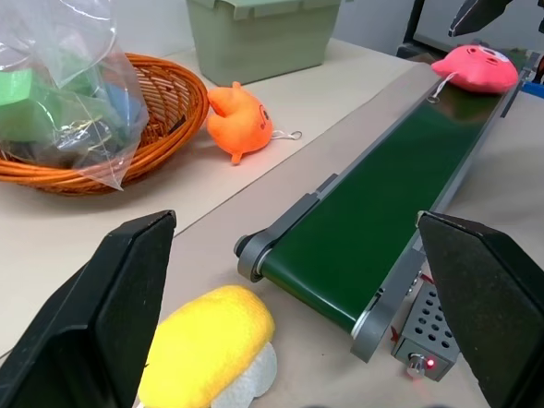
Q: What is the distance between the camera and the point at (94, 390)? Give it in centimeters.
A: 6.2 cm
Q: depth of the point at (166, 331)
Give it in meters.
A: 0.235 m
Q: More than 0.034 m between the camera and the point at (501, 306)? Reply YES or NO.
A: YES
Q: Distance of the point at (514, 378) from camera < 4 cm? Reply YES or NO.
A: NO
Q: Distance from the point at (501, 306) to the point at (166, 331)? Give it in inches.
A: 8.2 in
